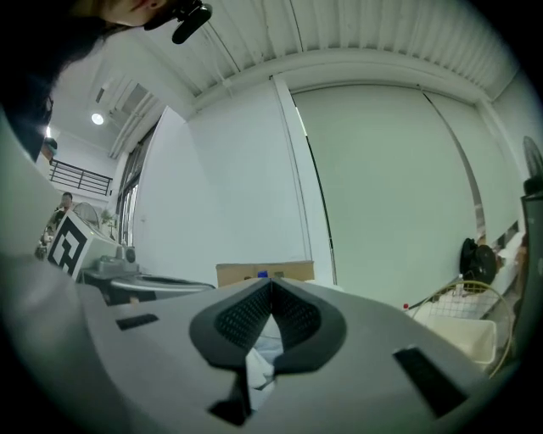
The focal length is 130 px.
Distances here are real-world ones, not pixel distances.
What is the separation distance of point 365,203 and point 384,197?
6.28 inches

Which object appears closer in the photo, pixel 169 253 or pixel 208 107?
pixel 169 253

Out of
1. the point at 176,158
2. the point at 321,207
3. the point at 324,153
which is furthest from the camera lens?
the point at 176,158

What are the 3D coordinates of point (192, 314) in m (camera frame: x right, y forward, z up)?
(-0.039, 0.047, -0.049)

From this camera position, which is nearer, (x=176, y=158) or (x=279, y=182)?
(x=279, y=182)

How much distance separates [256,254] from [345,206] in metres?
0.624

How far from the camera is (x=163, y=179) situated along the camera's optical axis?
118.5cm

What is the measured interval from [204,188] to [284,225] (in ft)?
2.246

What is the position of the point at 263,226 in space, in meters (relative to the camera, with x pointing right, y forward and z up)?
(-0.043, 0.719, -0.074)

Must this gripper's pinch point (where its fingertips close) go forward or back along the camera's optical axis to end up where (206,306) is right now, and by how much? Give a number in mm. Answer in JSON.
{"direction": "back", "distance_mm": 49}

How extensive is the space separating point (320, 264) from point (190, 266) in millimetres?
921

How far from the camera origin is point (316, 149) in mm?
860

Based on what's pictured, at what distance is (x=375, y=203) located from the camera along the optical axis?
0.695m

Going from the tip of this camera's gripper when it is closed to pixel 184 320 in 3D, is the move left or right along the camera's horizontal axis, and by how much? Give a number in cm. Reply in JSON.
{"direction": "left", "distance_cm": 3.2}

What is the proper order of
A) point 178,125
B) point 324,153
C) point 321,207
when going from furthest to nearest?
point 178,125
point 324,153
point 321,207

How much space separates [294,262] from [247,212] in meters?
0.397

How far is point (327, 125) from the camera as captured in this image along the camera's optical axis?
2.865ft

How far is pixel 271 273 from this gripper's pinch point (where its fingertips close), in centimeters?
58.5

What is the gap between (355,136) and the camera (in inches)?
31.32

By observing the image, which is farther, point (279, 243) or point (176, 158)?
point (176, 158)

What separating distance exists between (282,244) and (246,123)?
38.37 inches

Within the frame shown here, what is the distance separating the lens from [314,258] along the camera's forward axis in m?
0.585

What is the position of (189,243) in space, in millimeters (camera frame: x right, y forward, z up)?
(-635, 884, -234)

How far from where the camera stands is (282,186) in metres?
0.723

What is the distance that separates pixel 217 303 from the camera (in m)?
0.062

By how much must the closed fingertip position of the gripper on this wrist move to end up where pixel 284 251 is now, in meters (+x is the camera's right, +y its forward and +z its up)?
(0.079, 0.553, -0.147)

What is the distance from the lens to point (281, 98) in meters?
0.824
